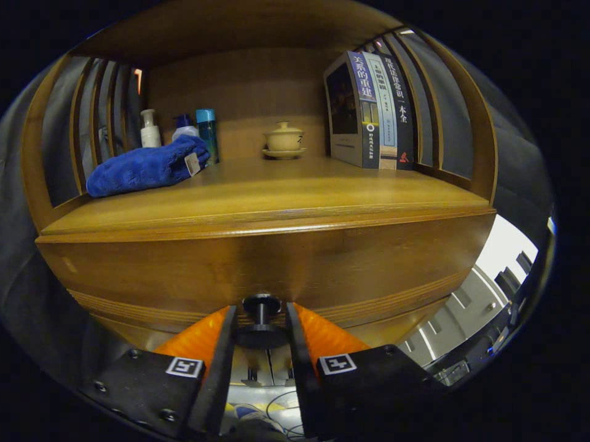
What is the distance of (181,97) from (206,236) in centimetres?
48.6

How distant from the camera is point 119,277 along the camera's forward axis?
10.5 centimetres

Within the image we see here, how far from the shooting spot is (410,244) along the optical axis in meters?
0.133

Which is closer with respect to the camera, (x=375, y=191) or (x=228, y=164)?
(x=375, y=191)

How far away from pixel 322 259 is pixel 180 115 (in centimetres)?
49.8

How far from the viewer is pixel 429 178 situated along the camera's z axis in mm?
250

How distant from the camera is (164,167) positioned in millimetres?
195

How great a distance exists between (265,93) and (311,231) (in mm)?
453

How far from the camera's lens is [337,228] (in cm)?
11.3

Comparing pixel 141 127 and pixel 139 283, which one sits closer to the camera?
pixel 139 283

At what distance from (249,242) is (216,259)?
2.5 centimetres

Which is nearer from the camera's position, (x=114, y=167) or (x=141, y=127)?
(x=114, y=167)

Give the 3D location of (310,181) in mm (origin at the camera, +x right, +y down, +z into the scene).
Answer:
(16, -45, 196)

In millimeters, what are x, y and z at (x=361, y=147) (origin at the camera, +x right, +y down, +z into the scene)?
(108, -131, 287)

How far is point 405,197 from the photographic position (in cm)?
15.3

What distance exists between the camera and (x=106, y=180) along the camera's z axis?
177 millimetres

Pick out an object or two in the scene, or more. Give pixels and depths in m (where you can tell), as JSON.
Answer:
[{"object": "dark knob", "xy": [261, 305], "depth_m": 0.126}, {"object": "blue towel", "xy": [145, 167], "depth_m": 0.190}, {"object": "lidded cup", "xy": [284, 140], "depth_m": 0.358}, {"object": "drawer", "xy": [256, 264], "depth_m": 0.116}, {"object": "bench", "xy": [256, 196]}]

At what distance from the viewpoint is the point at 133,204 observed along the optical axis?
147 millimetres
